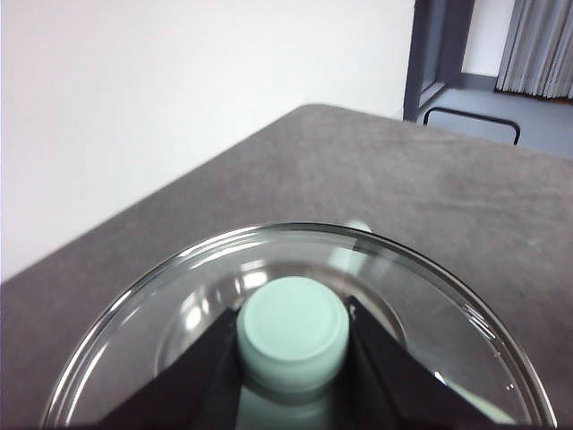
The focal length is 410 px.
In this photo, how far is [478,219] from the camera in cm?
57.6

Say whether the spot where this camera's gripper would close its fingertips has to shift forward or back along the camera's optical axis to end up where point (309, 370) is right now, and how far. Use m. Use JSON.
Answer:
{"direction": "back", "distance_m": 0.024}

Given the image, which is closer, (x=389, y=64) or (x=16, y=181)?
(x=16, y=181)

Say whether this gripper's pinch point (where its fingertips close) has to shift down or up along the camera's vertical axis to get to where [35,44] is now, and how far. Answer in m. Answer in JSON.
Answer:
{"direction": "up", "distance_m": 0.224}

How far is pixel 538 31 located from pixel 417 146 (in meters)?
2.627

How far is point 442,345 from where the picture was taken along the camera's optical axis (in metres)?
0.161

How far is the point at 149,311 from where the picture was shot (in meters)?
0.164

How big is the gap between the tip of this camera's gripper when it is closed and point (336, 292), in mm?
52

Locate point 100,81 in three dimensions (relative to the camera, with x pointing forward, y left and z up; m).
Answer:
(0.534, 0.251, 0.176)

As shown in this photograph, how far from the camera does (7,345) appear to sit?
1.409 ft

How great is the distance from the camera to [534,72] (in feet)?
9.305

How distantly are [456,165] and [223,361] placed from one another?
2.251ft

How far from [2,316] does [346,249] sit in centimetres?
46.0

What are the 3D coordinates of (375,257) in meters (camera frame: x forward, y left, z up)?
(0.180, -0.037, -0.019)

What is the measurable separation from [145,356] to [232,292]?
4.1cm

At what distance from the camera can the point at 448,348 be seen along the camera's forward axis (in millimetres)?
159

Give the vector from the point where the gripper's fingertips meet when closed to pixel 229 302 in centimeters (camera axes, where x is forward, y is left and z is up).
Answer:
(4.2, 2.7, -0.6)

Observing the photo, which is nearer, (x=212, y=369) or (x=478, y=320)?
(x=212, y=369)

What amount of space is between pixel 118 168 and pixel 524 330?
55.5cm

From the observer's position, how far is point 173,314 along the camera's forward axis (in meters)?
0.166

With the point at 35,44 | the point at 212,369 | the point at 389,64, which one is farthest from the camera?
the point at 389,64

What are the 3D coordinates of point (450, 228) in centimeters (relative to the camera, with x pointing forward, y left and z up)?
(56.3, -21.7, -1.8)

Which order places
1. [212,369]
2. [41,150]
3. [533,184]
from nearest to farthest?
[212,369]
[41,150]
[533,184]

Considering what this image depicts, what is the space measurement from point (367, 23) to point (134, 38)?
2.314ft

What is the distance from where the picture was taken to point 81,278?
0.506 metres

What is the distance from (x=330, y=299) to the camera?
0.114m
